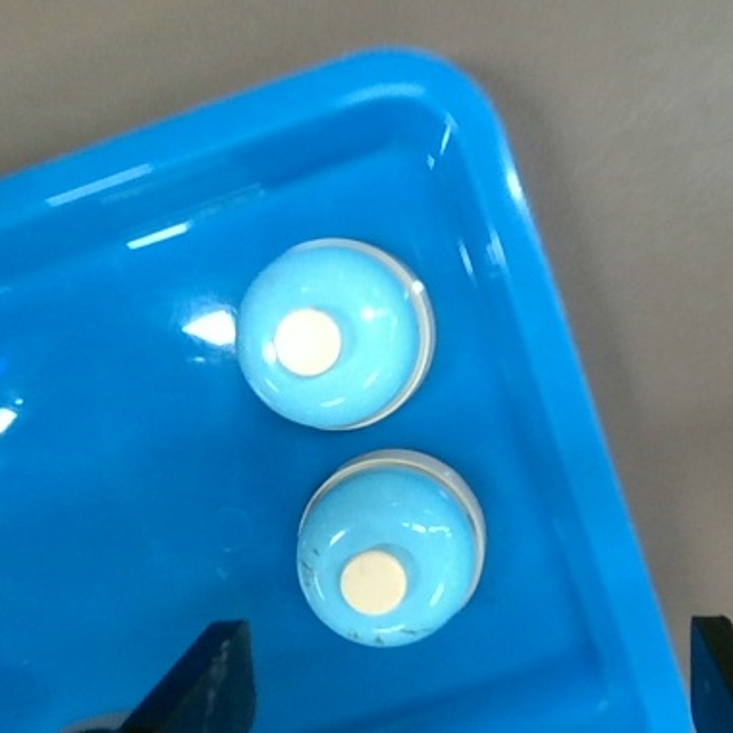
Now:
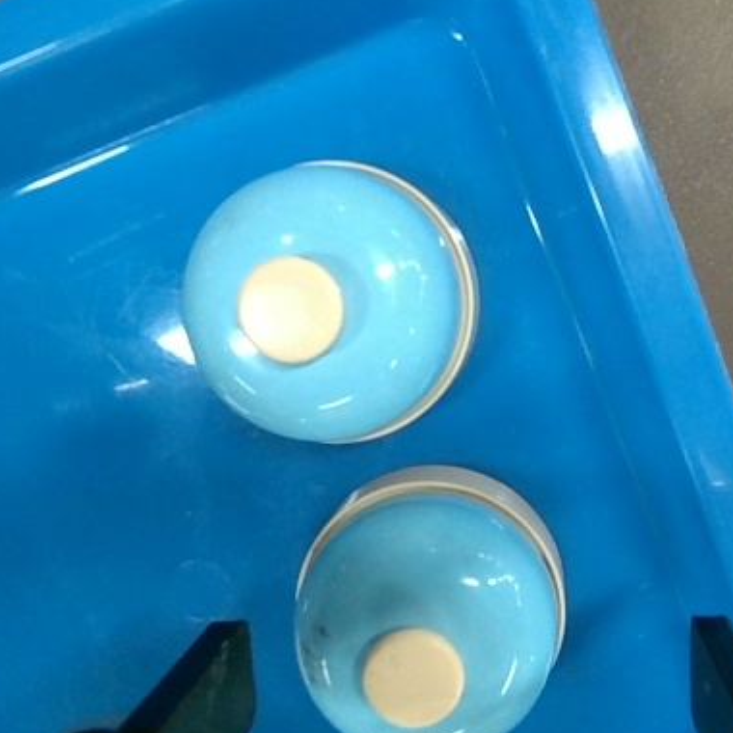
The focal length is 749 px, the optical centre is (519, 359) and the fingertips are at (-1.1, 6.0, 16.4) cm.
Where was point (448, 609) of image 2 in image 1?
[400, 542]
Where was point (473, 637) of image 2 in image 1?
[415, 561]
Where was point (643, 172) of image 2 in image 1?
[539, 262]
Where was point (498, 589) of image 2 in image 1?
[436, 534]
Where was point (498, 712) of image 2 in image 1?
[431, 612]
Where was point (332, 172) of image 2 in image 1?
[339, 251]
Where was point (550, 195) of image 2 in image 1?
[483, 265]
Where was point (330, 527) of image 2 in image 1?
[325, 486]
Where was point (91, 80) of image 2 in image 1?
[184, 178]
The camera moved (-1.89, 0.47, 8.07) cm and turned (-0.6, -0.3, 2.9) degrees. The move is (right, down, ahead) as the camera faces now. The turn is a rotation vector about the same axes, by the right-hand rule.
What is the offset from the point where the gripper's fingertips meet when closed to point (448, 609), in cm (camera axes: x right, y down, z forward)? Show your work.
In image 1: (400, 542)
Lens distortion: small
Without the rotation = (400, 542) rotated by (0.6, 0.3, -2.9) degrees = (413, 539)
Parallax in y = 539 - 609 = -70 px
Pixels from centre = 539 - 359 = 180 px
Depth = (focal length * move down - pixels from centre * move ahead) / parallax = (749 * 0.47 - 180 * 8.07) / (-70) = (352.03 - 1452.6) / (-70) = -1100.57 / (-70) = 15.7 cm
Right of the camera = (x - centre x) * depth / focal length = (448 - 519) * 15.7 / 749 = -1.5 cm
Down from the camera = (y - centre y) * depth / focal length = (609 - 359) * 15.7 / 749 = 5.2 cm
From the fingertips = (right, down, depth) - fingertips = (-1.5, 5.2, 15.7) - (-1.1, 6.0, 16.4) = (-0.4, -0.8, -0.7) cm
Would the fingertips close on that exact spot? yes
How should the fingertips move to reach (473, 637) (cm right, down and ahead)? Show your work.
In image 1: (415, 561)
Lens distortion: small
Without the rotation = (415, 561) rotated by (0.6, 0.3, -2.9) degrees = (429, 557)
Parallax in y = 557 - 637 = -80 px
Pixels from centre = 557 - 359 = 198 px
Depth = (focal length * move down - pixels from centre * move ahead) / parallax = (749 * 0.47 - 198 * 8.07) / (-80) = (352.03 - 1597.86) / (-80) = -1245.83 / (-80) = 15.6 cm
Right of the camera = (x - centre x) * depth / focal length = (473 - 519) * 15.6 / 749 = -1.0 cm
Down from the camera = (y - centre y) * depth / focal length = (637 - 359) * 15.6 / 749 = 5.8 cm
From the fingertips = (right, down, depth) - fingertips = (-1.0, 5.8, 15.6) - (-1.1, 6.0, 16.4) = (0.1, -0.2, -0.8) cm
Would the fingertips close on that exact spot? yes
